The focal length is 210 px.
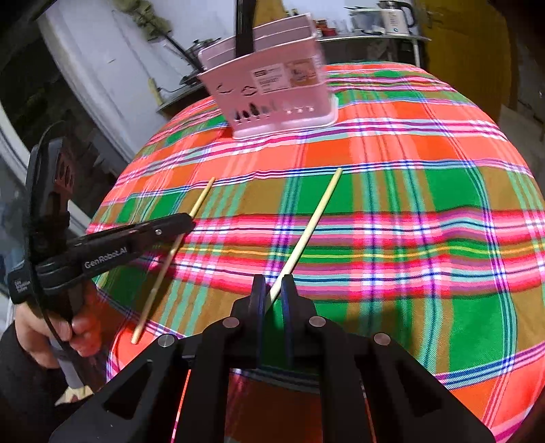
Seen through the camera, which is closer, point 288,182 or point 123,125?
point 288,182

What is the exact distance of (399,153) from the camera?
6.00 inches

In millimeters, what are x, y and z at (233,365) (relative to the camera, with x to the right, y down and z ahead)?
(-14, 51, 65)

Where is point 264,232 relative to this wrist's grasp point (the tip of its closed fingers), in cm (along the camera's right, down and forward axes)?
(-0.6, -3.4, 3.0)

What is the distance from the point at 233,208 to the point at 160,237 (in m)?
0.070

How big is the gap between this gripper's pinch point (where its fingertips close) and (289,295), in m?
0.032

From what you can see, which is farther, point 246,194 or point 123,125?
point 123,125

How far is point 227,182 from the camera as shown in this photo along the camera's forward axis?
8.55 inches

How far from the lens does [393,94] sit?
0.212 m

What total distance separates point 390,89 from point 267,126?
0.201 metres

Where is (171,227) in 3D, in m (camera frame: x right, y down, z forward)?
(-0.086, -0.001, 0.167)

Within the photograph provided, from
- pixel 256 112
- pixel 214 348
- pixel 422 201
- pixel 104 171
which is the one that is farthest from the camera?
pixel 104 171

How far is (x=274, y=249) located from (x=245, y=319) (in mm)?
71

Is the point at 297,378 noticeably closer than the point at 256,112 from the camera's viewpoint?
Yes

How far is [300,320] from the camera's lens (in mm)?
81

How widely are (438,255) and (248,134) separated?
25.5 centimetres

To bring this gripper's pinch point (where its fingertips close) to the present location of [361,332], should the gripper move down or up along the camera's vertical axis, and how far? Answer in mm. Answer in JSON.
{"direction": "down", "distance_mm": 18}

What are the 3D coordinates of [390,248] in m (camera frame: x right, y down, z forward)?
(0.075, 0.013, 0.116)

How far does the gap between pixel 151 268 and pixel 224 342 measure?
158mm

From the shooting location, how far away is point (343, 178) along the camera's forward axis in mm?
162

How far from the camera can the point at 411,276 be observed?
0.323 ft

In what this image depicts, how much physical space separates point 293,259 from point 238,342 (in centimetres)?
7.5

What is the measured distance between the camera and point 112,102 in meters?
0.834

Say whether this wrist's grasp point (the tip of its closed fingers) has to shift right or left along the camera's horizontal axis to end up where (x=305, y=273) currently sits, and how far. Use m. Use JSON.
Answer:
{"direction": "right", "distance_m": 0.021}

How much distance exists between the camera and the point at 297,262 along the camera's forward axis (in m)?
0.135

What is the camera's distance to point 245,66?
0.576ft

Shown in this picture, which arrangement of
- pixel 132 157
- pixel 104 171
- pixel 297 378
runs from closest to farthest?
pixel 297 378 < pixel 132 157 < pixel 104 171
